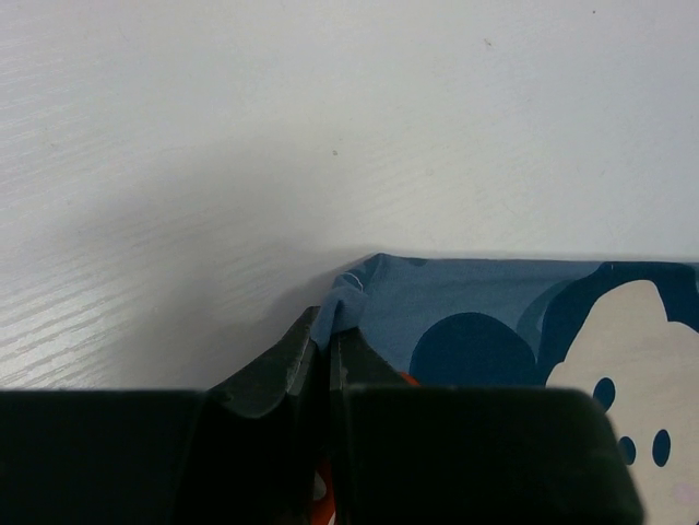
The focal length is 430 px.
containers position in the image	not found
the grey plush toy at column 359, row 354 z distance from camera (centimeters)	not in this picture
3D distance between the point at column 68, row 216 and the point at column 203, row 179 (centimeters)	4.1
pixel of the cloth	column 482, row 306
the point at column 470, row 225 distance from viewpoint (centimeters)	18.3
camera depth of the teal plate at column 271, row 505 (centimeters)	teal plate not visible
